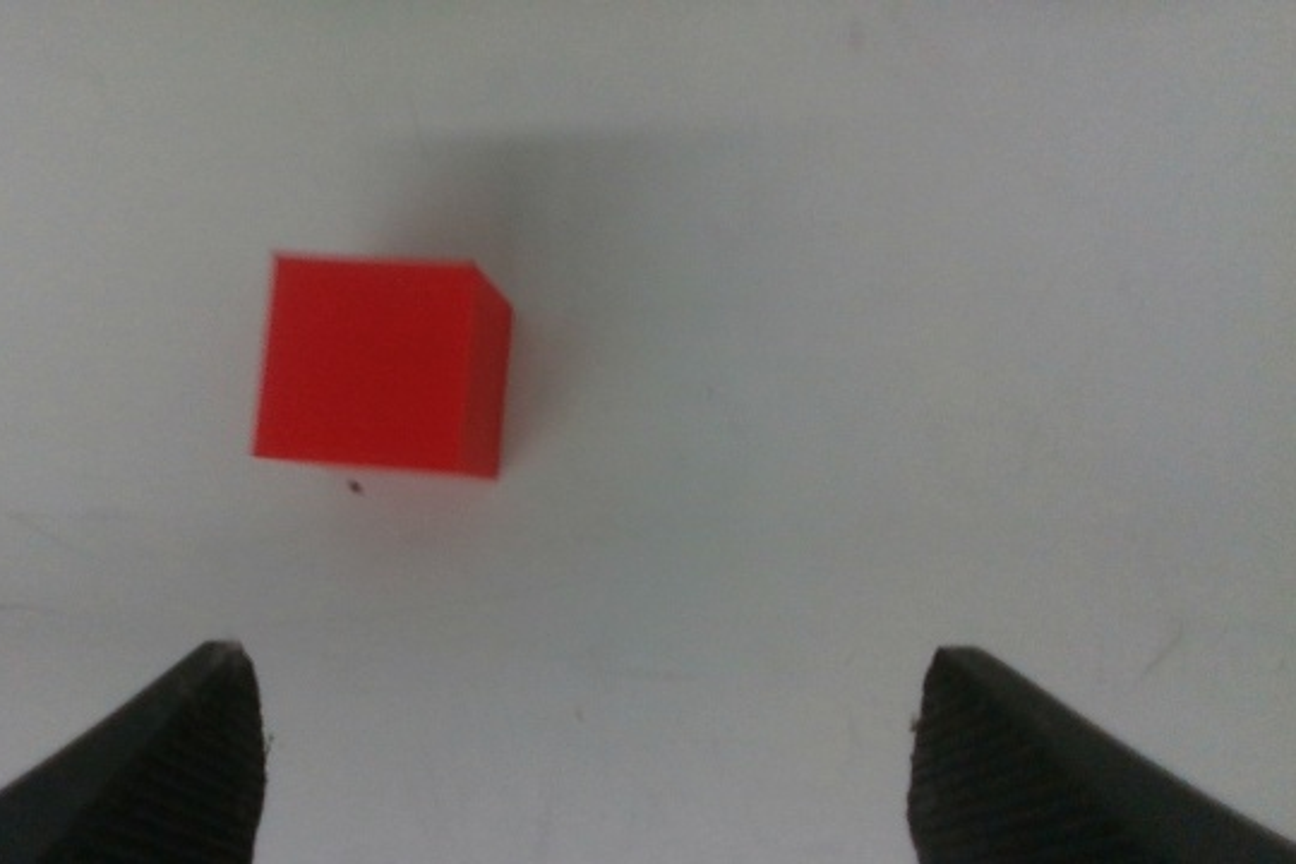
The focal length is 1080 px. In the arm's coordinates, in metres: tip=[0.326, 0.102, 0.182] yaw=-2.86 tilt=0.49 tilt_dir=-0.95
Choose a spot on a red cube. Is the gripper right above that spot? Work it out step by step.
Red cube: pixel (387, 327)
Where the gripper would land: (667, 622)
Gap right in the picture ≈ -0.063 m
Gap up in the picture ≈ 0.070 m
Picture right, in the arm's axes = (cos(yaw), sin(yaw)) = (cos(-2.86), sin(-2.86)) = (-0.961, -0.278)
Picture up, in the arm's axes = (-sin(yaw), cos(yaw)) = (0.278, -0.961)
Move = gap right · picture right + gap up · picture up = -0.063 · (-0.961, -0.278) + 0.070 · (0.278, -0.961) = (0.080, -0.050) m
New position = tip + move = (0.326, 0.102) + (0.080, -0.050) = (0.406, 0.052) m
Length of the move = √(0.080² + (-0.050)²) = 0.094 m
Lined up (within 0.02 m)? 0.094 ≥ 0.02, so no
